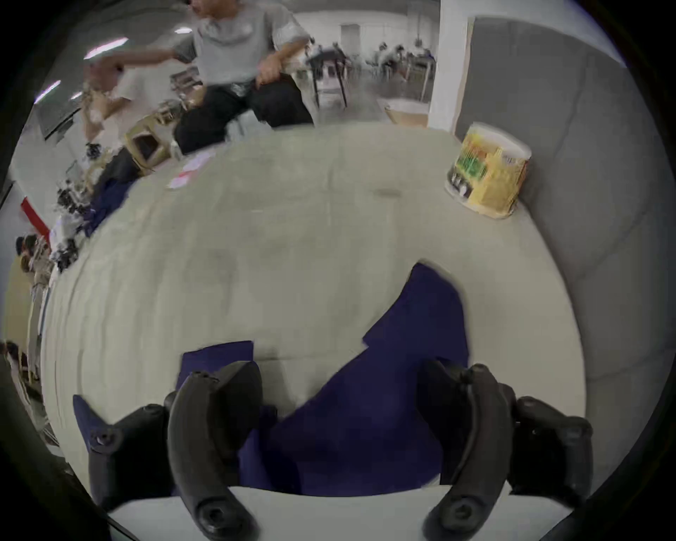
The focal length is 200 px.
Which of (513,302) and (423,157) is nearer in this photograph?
(513,302)

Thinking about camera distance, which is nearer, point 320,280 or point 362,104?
point 320,280

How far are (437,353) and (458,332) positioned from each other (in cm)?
2.9

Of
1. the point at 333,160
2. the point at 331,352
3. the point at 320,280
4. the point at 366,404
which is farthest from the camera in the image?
the point at 333,160

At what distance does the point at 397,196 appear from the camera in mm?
255

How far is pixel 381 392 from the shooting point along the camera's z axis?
0.452 ft

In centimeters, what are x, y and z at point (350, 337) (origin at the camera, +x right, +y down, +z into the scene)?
(1.1, 5.7, 16.5)

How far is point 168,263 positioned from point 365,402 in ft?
0.972

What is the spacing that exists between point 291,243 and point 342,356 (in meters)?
0.133

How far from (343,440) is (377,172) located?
13.31 inches

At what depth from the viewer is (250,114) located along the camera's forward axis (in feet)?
2.100

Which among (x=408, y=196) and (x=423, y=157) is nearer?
(x=408, y=196)

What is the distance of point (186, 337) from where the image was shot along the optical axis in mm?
166

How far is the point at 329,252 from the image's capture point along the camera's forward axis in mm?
211

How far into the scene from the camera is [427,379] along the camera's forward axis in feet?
0.312

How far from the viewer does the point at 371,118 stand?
66.02 inches

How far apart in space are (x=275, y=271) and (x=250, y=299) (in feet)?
0.128

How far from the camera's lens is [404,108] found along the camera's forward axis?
5.793 feet

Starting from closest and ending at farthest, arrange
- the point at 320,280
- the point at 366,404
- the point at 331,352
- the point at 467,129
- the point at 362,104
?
the point at 366,404
the point at 331,352
the point at 320,280
the point at 467,129
the point at 362,104

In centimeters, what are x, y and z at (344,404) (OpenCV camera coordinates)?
(0.5, 10.4, 13.4)

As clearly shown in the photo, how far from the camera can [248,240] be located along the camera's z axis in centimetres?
22.5

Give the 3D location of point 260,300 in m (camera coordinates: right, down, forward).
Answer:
(-0.076, 0.029, 0.185)

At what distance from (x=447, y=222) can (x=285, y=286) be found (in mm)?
211
